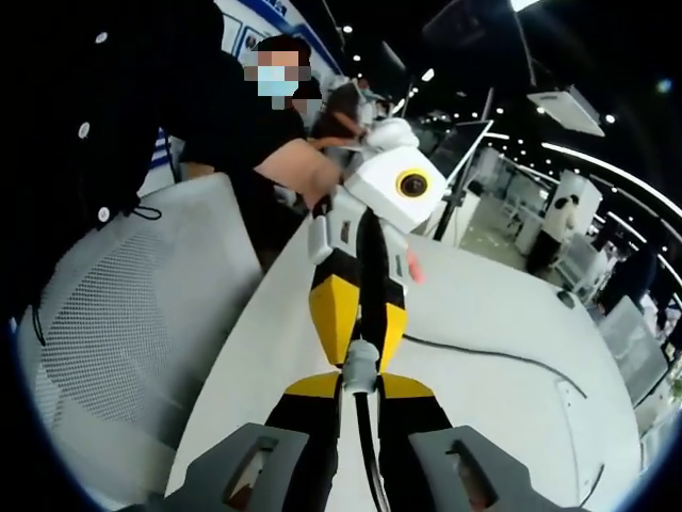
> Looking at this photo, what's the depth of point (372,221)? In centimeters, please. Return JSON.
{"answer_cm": 18.3}
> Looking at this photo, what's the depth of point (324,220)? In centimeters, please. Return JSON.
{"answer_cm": 15.1}
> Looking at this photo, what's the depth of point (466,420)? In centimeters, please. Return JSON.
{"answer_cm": 20.7}
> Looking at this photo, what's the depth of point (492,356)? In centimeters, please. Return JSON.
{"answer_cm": 30.2}
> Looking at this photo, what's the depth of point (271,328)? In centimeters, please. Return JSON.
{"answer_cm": 26.9}
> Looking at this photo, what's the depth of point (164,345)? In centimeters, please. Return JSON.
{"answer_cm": 17.9}
